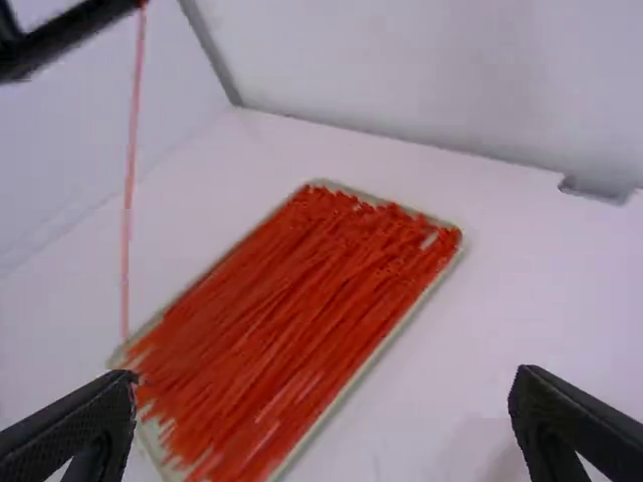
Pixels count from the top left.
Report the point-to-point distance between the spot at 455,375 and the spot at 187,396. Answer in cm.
Around 25.9 cm, point to point.
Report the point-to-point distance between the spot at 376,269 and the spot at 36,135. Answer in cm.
Around 63.7 cm, point to point.
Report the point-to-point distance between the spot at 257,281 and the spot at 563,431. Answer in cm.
Around 41.0 cm, point to point.
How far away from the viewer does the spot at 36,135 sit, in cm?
Looks like 66.7 cm.
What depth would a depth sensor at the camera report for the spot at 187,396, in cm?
It's roughly 39.3 cm from the lens.
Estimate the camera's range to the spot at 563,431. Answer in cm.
Maybe 7.5 cm.
